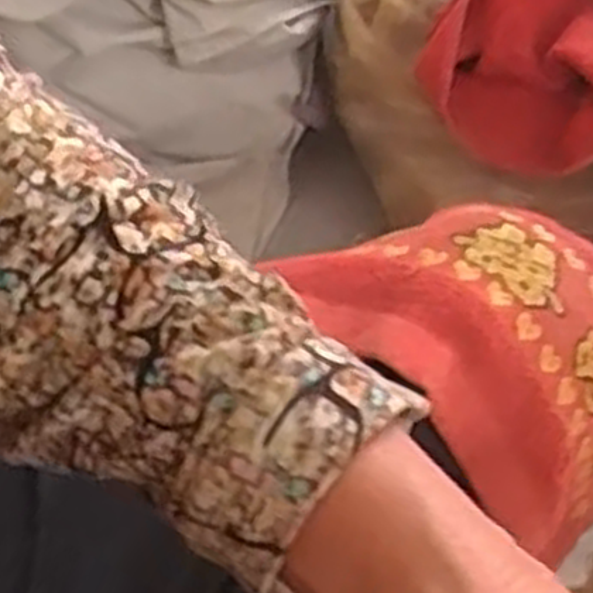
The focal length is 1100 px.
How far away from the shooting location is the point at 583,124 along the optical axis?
26.60 inches

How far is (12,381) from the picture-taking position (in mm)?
298

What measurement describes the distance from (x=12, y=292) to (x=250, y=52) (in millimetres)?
503

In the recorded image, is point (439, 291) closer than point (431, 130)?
Yes

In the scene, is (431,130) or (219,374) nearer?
(219,374)

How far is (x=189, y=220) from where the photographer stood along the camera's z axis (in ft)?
0.973

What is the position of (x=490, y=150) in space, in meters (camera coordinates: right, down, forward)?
(0.128, -0.096, 0.716)

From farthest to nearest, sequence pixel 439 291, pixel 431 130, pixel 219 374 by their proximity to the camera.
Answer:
pixel 431 130
pixel 439 291
pixel 219 374

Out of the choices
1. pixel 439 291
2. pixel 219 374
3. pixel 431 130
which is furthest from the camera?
pixel 431 130

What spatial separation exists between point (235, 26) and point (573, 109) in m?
0.232

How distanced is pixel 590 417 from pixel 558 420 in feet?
0.073

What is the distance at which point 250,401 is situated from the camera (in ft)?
0.856

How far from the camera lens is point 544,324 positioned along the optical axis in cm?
45.6

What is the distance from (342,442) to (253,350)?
3.3 cm

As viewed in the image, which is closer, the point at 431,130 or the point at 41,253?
the point at 41,253

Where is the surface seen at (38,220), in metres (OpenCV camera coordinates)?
(-0.066, -0.019, 0.288)

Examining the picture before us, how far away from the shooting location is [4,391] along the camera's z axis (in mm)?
302

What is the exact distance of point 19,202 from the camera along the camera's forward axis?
0.287m

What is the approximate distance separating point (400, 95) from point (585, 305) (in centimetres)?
31.8

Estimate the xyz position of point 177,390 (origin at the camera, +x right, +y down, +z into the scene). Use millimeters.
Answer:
(-29, 23, 270)

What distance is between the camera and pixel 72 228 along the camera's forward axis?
11.16 inches

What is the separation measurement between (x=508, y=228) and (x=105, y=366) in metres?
0.246

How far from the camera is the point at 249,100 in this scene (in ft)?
2.687
